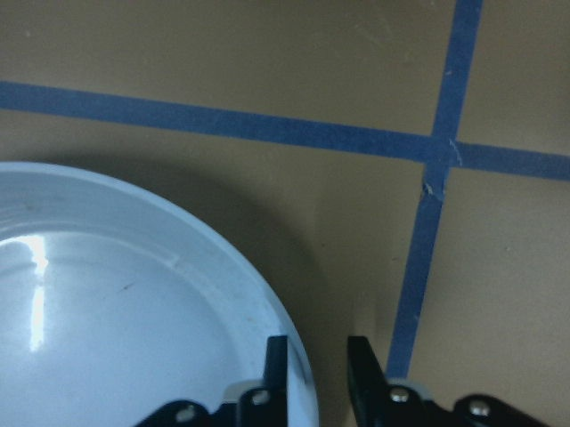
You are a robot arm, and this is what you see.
range to the spot at pixel (87, 394):
16.9 centimeters
the spot at pixel (208, 24) depth:
14.7 centimeters
distance from camera to the spot at pixel (364, 50):
15.0 centimeters
the spot at pixel (441, 141) camera range:
15.7 centimeters
estimated 3D distance, the spot at pixel (252, 79) to the spot at pixel (441, 141):
7.5 centimeters
point-to-point distance the spot at pixel (87, 394)–the spot at pixel (229, 20):
15.7 centimeters
depth reading for the spot at pixel (252, 79):
15.1 centimeters
depth to the spot at pixel (229, 20):
14.7 centimeters
